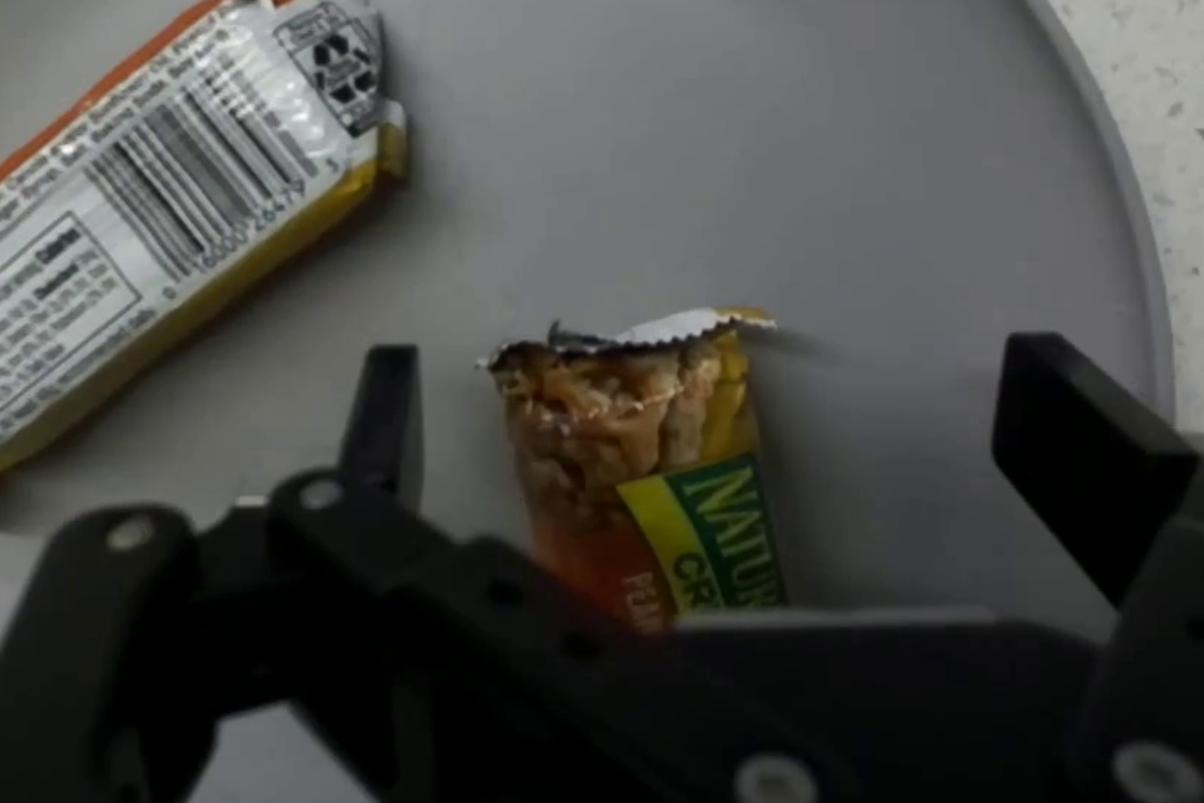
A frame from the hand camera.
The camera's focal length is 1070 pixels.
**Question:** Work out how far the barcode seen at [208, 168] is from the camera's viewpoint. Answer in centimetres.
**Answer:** Around 17.8 cm.

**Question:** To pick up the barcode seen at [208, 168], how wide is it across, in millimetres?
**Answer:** Around 31 mm.

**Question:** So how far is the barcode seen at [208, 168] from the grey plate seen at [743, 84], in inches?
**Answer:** Around 3.8 in.

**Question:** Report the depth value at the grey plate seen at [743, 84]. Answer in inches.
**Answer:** Around 7.7 in.

